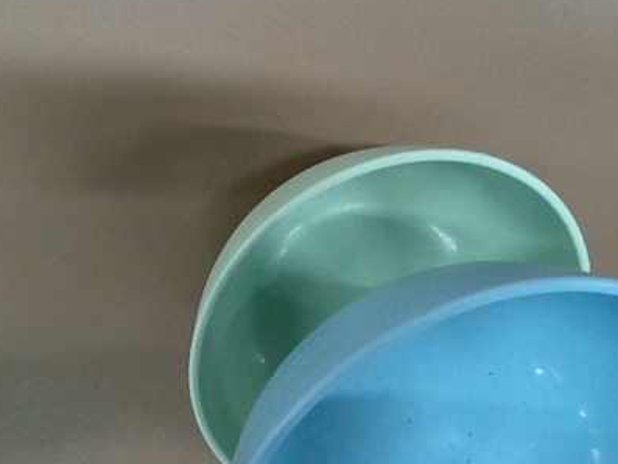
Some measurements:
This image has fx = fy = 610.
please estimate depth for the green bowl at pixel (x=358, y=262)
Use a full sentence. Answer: Relative to the camera, the green bowl at pixel (x=358, y=262) sits at a depth of 22.7 cm.
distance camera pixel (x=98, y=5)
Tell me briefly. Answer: The distance from the camera to pixel (x=98, y=5) is 18.4 cm.
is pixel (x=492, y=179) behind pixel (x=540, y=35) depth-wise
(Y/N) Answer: N.
